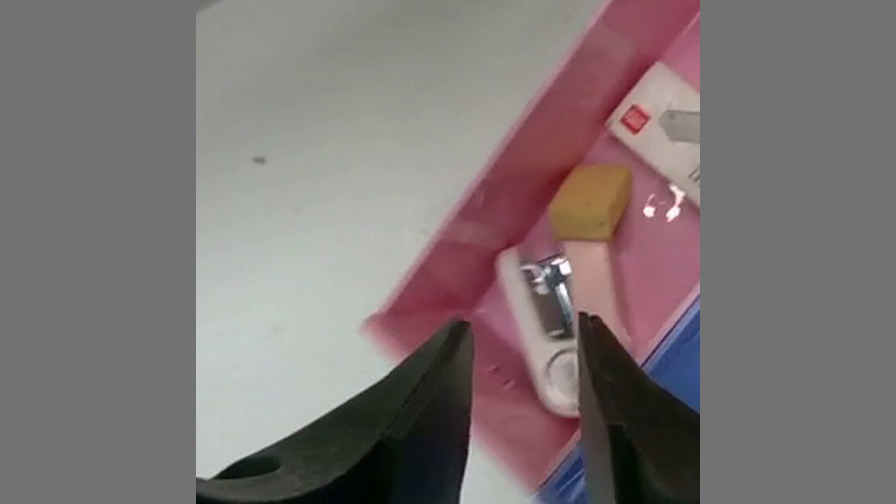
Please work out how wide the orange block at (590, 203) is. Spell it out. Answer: three centimetres
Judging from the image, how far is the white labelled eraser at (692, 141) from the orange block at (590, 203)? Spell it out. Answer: four centimetres
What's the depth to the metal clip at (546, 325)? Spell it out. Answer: twenty-five centimetres
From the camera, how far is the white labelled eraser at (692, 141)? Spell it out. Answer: twenty-four centimetres
